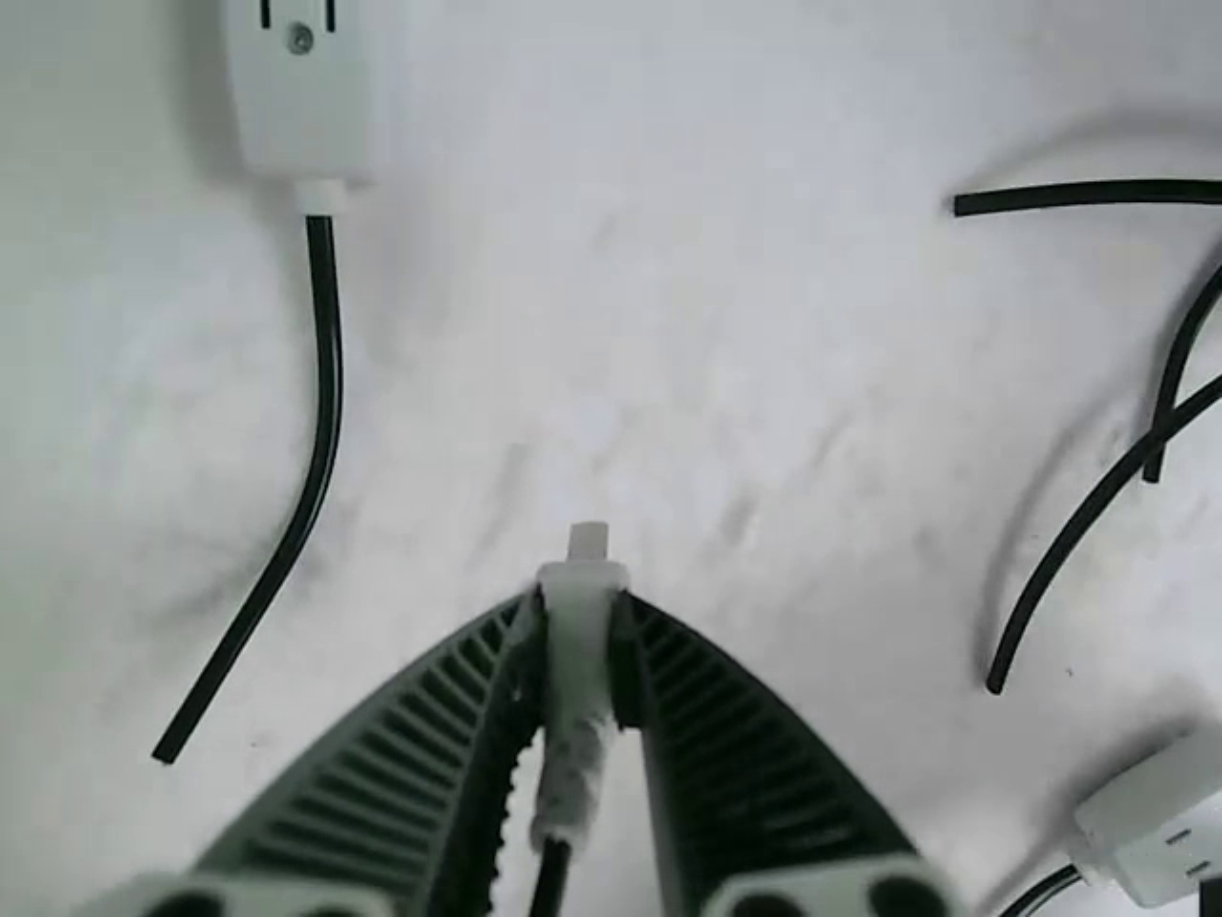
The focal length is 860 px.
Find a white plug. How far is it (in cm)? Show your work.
Pixel: (312, 77)
Endpoints: (235, 106), (390, 106)
Span in pixels = 390 − 235 = 155 px
Physical span ≈ 3.0 cm
Distance from the camera = focal length × physical span / span in pixels = 860 × 3.0 / 155 = 16.6 cm
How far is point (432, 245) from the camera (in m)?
0.178
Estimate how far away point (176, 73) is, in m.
0.166
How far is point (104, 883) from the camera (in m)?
0.221
